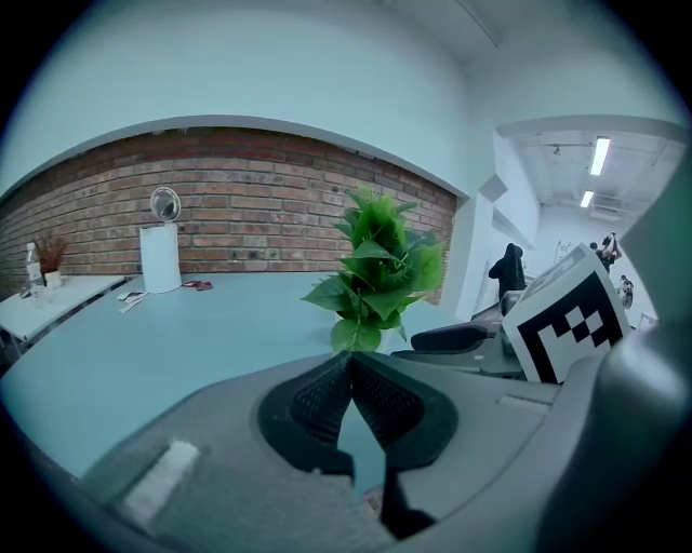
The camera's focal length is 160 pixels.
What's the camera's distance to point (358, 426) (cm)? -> 14.9 cm
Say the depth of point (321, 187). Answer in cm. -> 73.8 cm
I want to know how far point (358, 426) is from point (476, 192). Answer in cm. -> 159.0 cm
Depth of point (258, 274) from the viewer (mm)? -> 670 mm
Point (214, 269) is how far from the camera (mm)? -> 618 mm
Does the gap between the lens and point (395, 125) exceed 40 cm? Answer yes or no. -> Yes
